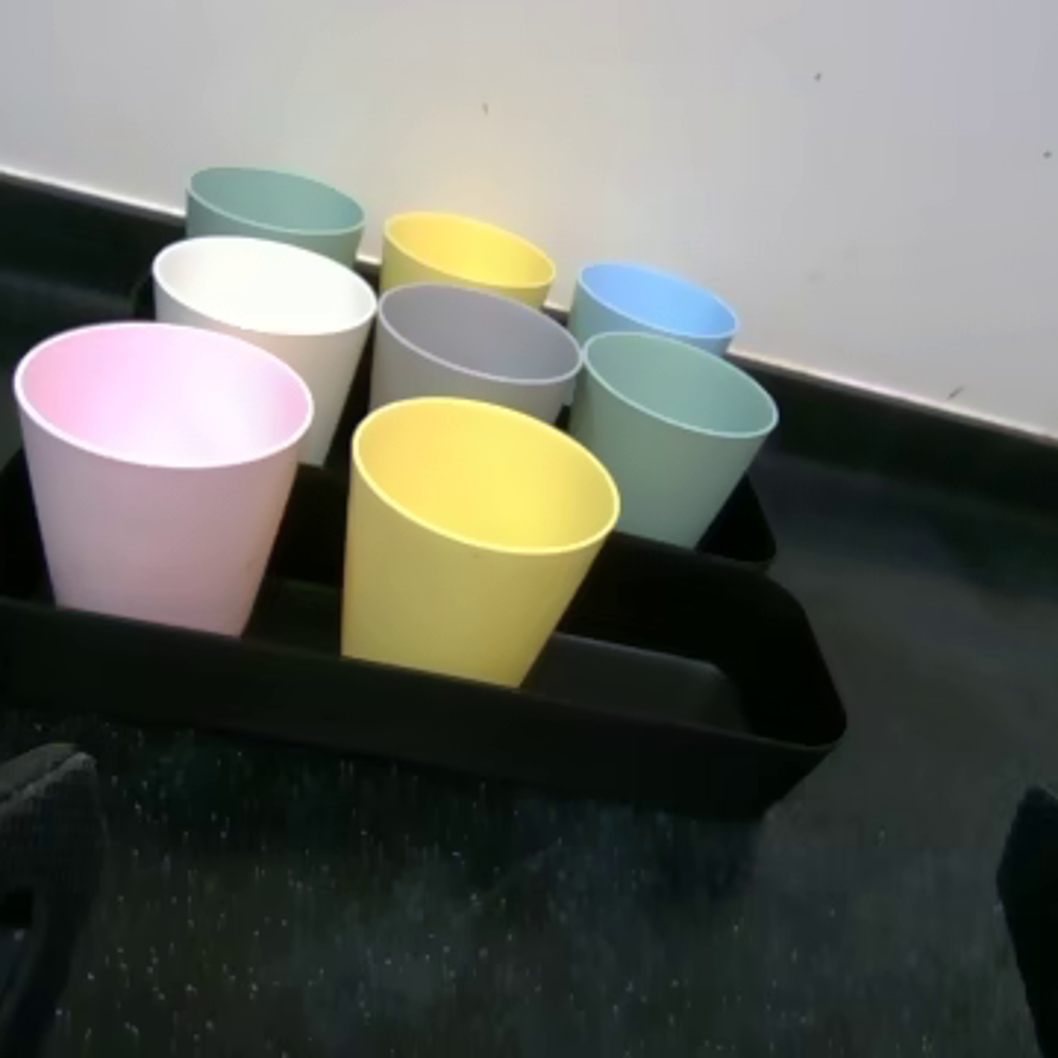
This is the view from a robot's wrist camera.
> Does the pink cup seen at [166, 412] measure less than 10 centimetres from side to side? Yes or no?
Yes.
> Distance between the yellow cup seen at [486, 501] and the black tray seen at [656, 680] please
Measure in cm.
10.6 centimetres.
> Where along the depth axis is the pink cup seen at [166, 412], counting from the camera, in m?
0.304 metres.
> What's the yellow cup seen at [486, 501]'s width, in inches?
2.7 inches.
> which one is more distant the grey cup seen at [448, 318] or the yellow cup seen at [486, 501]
The grey cup.
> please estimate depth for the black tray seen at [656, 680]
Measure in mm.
375 millimetres.
